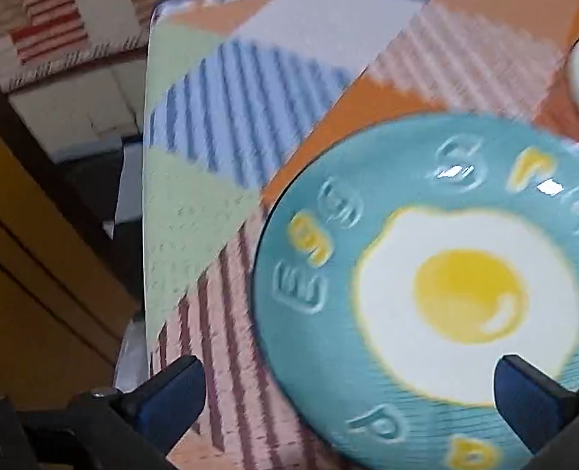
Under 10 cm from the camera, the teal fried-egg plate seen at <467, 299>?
No

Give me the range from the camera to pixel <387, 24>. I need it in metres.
Close to 0.389 m.

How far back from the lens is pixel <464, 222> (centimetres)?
26.1 cm or so.

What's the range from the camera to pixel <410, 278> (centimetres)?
Pixel <410, 278> sits about 24.7 cm away.

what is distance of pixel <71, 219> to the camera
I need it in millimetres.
I'd estimate 488 mm.

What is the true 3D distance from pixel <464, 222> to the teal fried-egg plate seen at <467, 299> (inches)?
~1.8 in

